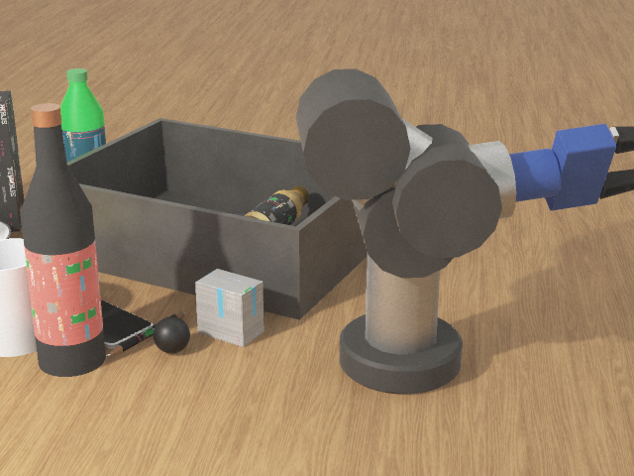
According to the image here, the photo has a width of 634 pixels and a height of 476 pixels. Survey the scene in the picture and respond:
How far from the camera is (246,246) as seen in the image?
4.250ft

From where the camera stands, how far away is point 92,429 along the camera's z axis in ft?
3.548

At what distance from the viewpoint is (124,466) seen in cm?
102.5

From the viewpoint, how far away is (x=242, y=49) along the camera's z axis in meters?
2.572

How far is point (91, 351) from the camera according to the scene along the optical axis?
117.8 centimetres

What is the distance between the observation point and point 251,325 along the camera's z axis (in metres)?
1.241

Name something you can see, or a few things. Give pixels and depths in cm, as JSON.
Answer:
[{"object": "ball", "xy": [171, 334], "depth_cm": 119.9}, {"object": "bottle", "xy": [60, 257], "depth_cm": 111.7}]

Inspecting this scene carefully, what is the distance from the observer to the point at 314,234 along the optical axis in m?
1.294

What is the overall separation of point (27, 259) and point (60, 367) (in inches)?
5.09

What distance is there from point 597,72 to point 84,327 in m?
1.579

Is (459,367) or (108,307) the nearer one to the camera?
(459,367)

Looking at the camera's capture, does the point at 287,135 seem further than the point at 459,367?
Yes

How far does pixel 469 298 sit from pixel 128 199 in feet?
1.499

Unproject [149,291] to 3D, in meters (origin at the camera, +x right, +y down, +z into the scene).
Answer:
(-0.219, 0.069, 1.371)

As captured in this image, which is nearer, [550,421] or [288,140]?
[550,421]

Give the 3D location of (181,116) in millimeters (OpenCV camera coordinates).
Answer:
(-266, -239, 2067)

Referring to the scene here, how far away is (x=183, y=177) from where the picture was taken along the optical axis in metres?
1.668

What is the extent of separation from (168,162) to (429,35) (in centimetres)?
123.6
